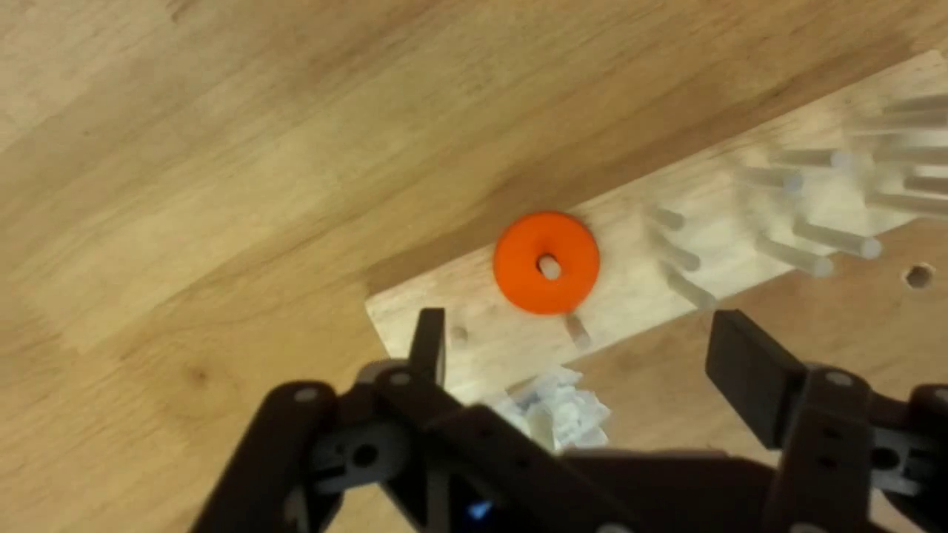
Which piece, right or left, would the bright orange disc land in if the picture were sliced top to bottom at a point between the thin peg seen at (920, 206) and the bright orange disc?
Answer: left
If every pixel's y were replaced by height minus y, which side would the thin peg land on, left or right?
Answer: right
